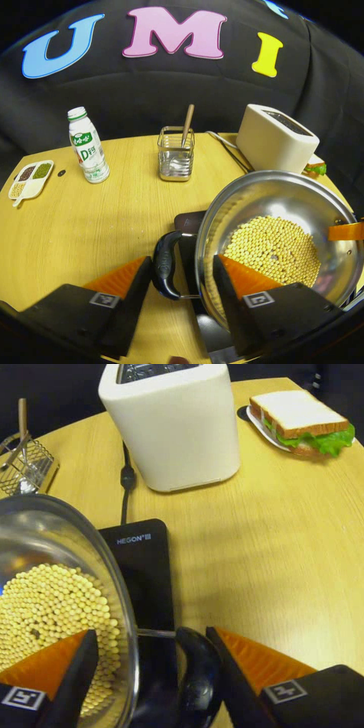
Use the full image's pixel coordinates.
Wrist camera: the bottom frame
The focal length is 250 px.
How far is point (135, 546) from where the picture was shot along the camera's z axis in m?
0.233

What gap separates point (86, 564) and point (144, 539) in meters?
0.062

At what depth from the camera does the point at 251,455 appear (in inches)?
12.55

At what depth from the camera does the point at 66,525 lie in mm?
174

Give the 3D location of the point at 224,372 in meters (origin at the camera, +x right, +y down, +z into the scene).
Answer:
(0.044, -0.166, 0.162)

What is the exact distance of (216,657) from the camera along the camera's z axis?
4.56 inches

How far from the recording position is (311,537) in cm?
25.0

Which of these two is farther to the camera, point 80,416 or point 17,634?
point 80,416

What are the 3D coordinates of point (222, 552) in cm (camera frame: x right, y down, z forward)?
(4.4, 0.8, 26.6)

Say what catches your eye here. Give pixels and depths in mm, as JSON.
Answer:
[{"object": "black induction cooktop", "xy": [145, 566], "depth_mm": 222}, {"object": "white toaster", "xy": [169, 413], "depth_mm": 191}]

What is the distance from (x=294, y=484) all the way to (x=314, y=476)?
0.115 feet

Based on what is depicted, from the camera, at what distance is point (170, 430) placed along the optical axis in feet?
0.692

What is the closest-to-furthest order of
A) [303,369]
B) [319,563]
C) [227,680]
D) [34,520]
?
[227,680], [34,520], [319,563], [303,369]

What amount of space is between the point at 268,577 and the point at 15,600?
26.6 cm

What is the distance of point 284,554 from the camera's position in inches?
9.81

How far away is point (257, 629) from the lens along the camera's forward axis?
0.725ft

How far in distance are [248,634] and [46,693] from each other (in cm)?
19.4

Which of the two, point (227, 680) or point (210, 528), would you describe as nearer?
point (227, 680)
